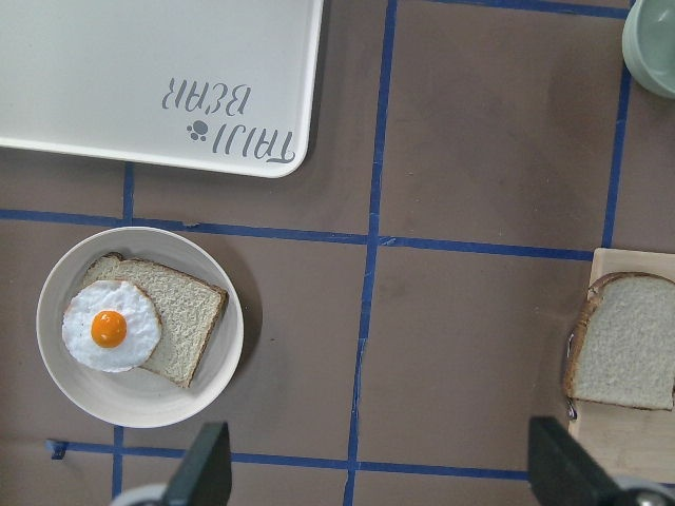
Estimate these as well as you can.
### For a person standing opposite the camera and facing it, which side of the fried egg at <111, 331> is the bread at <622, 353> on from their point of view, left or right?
left

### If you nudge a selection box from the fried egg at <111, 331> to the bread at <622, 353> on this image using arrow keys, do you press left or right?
right

